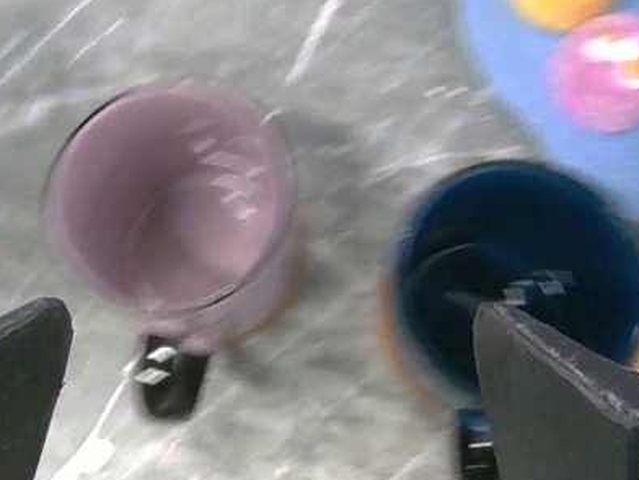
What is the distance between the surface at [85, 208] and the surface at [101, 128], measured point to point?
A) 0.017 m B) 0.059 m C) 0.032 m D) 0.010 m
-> C
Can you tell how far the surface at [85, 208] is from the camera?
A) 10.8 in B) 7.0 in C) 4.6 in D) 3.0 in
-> A
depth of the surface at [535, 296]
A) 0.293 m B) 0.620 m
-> A
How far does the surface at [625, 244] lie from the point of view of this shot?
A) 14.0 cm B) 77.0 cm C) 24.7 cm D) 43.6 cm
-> C
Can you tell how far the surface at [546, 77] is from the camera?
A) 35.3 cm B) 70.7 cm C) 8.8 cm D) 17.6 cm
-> A
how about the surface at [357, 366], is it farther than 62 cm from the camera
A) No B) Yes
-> A
